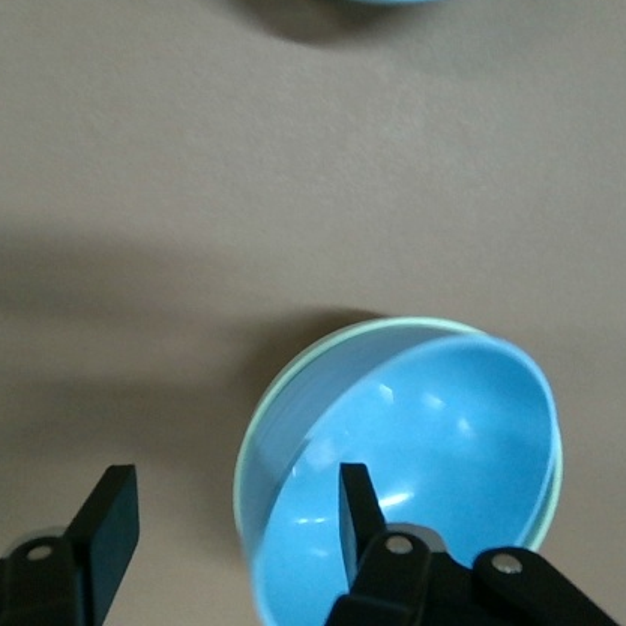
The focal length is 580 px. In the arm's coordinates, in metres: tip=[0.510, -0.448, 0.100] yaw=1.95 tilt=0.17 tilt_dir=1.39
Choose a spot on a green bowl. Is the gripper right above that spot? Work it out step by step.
Green bowl: pixel (267, 434)
Where the gripper would land: (219, 367)
Error right in the picture ≈ 0.014 m
Error up in the picture ≈ -0.003 m
Picture right, in the arm's axes = (cos(yaw), sin(yaw)) = (cos(1.95), sin(1.95)) = (-0.370, 0.929)
Picture up, in the arm's axes = (-sin(yaw), cos(yaw)) = (-0.929, -0.370)
Move = error right × picture right + error up × picture up = 0.014 × (-0.370, 0.929) + (-0.003) × (-0.929, -0.370) = (-0.002, 0.014) m
New position = tip + move = (0.510, -0.448) + (-0.002, 0.014) = (0.508, -0.434) m
Distance to move = √((-0.002)² + 0.014²) = 0.014 m
Lined up (within 0.02 m)? 0.014 < 0.02, so yes
